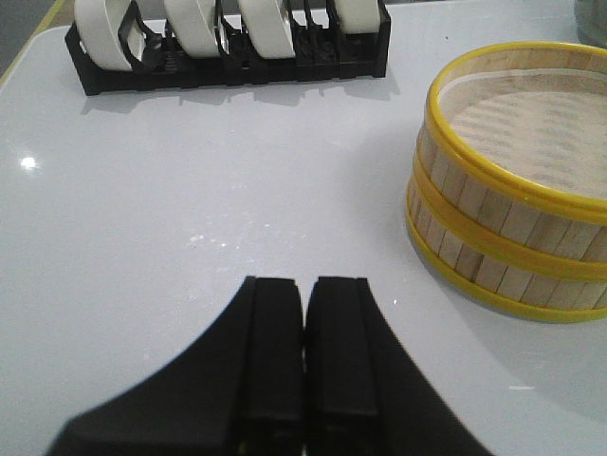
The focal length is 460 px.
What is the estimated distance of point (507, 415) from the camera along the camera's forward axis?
32.2 cm

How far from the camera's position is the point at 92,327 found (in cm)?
37.6

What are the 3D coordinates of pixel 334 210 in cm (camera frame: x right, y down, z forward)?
(3.0, 0.4, 45.9)

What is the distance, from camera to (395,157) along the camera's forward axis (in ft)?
1.700

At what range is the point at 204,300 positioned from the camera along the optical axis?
388mm

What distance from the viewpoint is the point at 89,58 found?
59.6 cm

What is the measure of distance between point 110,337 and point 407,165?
13.14 inches

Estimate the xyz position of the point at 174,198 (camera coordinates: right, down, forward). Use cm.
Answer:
(-13.1, -0.9, 47.3)

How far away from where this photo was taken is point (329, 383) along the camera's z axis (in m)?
0.078

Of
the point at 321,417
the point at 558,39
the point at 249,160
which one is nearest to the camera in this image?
the point at 321,417

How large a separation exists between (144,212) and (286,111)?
0.729 feet

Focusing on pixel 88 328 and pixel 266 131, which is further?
pixel 266 131

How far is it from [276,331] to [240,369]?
0.054 feet

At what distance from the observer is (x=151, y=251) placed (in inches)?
16.74

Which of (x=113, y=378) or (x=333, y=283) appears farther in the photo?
(x=113, y=378)

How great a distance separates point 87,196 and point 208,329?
1.450 ft

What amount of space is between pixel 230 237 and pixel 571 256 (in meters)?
0.274

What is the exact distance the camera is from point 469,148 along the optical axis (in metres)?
0.321

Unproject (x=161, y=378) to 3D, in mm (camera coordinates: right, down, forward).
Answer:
(-23, 27, 74)

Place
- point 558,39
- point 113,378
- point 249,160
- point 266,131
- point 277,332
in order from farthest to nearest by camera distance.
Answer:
point 558,39 > point 266,131 > point 249,160 > point 113,378 > point 277,332

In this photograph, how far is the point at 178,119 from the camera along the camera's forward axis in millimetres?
576

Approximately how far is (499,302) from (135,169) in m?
0.384
